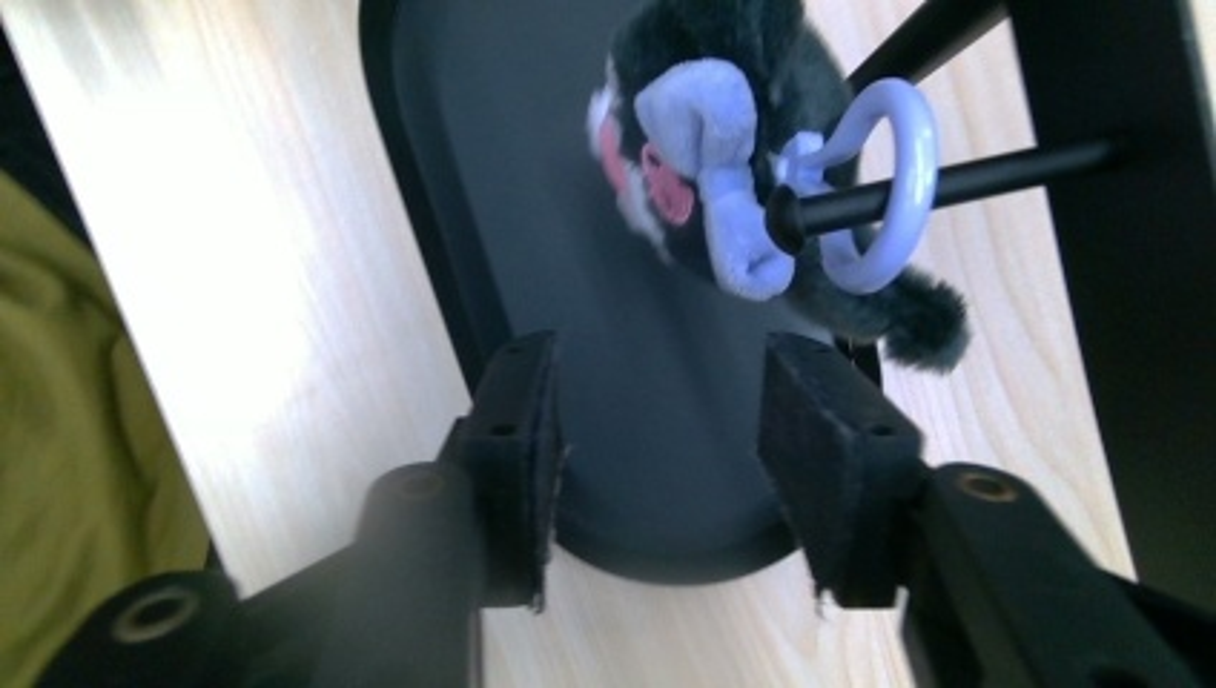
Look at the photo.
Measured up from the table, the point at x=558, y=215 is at 0.0cm.
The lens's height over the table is 26.7cm.
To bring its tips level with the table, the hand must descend 15.5cm.
